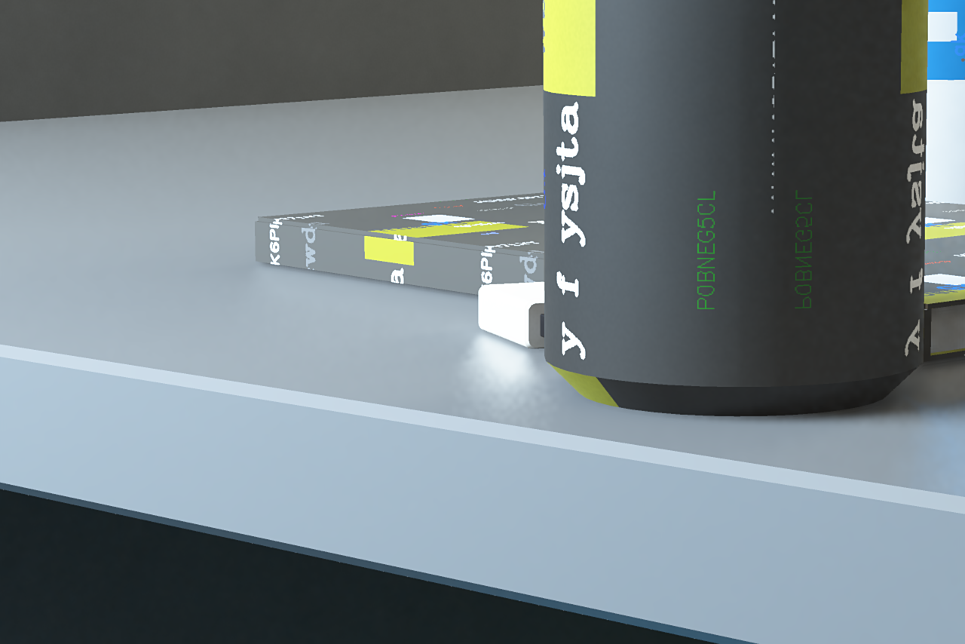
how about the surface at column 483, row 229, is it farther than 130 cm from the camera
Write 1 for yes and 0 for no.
0
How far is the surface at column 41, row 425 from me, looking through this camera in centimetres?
55.5 cm
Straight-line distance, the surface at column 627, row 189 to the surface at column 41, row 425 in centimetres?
14.5 cm
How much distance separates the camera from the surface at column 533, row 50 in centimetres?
145.0 cm
